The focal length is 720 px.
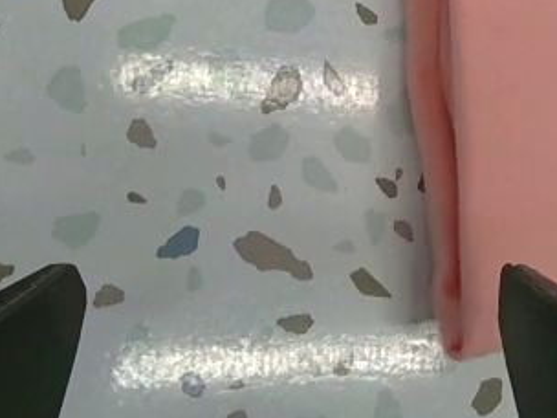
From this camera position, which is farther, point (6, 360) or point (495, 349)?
point (495, 349)

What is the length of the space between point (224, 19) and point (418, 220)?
4.10 inches

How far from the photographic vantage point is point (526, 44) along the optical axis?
0.27 meters

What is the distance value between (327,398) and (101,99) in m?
0.13

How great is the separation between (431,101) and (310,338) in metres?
0.10

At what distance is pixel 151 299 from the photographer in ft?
0.81

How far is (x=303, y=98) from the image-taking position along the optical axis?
10.15 inches

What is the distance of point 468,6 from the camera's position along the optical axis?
0.26 m

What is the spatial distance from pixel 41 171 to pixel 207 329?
0.08 metres

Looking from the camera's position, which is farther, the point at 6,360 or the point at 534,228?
the point at 534,228

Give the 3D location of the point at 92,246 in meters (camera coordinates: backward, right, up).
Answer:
(-0.242, -0.061, -0.012)

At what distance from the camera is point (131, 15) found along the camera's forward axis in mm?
241

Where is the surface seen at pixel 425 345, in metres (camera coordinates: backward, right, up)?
(-0.276, 0.057, -0.052)

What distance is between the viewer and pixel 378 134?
266 millimetres

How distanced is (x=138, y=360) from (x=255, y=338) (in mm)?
41

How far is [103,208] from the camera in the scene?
0.24 metres

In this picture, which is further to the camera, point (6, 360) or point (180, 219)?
point (180, 219)

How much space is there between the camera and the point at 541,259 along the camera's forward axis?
0.28m

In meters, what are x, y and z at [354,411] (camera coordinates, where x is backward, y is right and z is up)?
(-0.270, 0.029, -0.075)

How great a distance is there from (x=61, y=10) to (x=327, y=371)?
0.513ft

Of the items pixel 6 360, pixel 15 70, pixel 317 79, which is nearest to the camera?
pixel 6 360

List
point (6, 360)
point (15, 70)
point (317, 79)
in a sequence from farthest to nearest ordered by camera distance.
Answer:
point (317, 79), point (15, 70), point (6, 360)

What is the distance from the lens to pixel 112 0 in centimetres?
23.9
